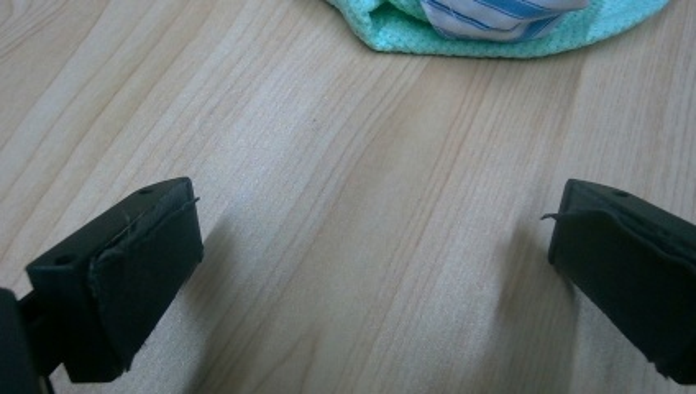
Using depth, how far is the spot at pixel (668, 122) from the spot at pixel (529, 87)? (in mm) 44 millimeters
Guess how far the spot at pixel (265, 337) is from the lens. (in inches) 3.5 inches
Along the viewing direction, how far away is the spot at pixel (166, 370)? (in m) 0.085 meters
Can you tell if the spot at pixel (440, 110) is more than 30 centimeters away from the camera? no
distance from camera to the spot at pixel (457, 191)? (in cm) 10.3 centimeters
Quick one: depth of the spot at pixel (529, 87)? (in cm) 11.8 centimeters
